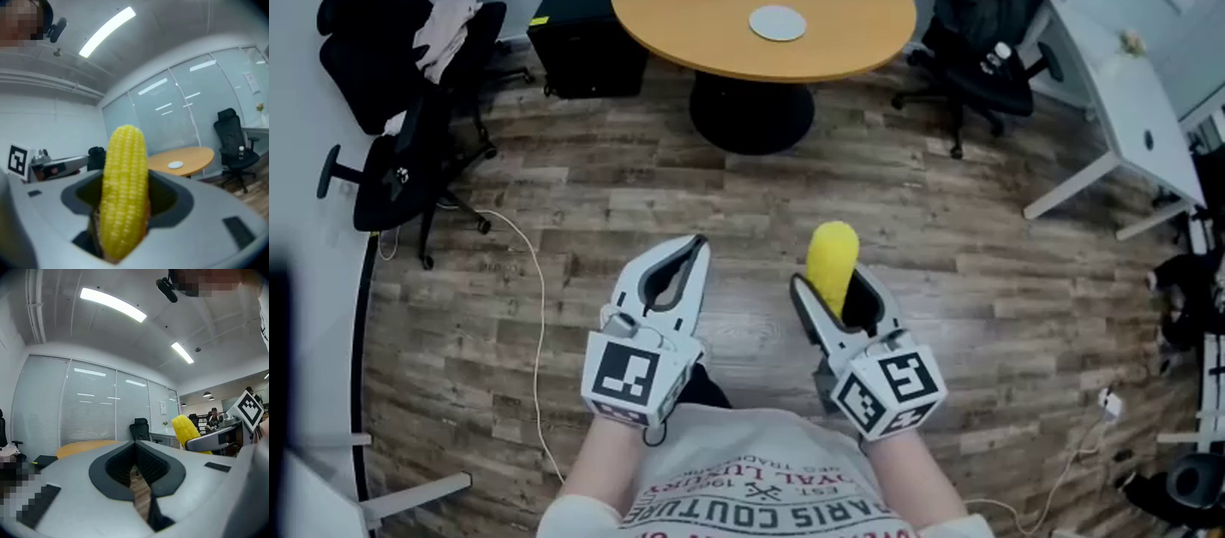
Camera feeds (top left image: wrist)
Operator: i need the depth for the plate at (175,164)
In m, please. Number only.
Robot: 0.750
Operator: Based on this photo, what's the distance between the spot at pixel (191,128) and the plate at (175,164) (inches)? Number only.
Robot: 35.5
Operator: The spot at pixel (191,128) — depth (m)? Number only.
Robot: 1.280
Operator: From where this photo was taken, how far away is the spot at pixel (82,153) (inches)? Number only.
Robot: 66.3
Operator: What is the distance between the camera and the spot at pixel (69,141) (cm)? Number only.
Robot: 150.3
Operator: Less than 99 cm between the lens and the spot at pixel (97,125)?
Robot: no
